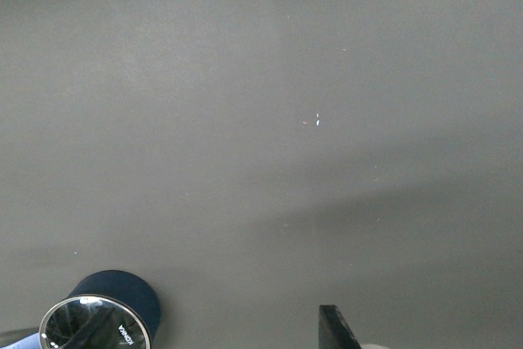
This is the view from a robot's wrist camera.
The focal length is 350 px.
(1) How big is the gap between the gripper tips and the dark blue pot near (127,292)? Roughly is fine.
Solution: 42 centimetres.
